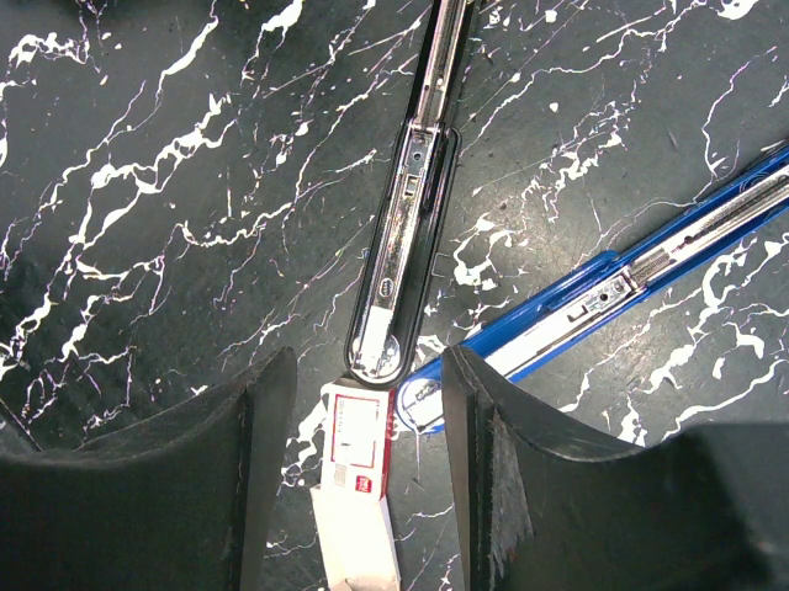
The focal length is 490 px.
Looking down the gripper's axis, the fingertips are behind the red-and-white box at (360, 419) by 0.05 metres.
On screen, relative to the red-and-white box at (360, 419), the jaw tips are higher.
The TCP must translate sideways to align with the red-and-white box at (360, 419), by 0.01 metres to the left.
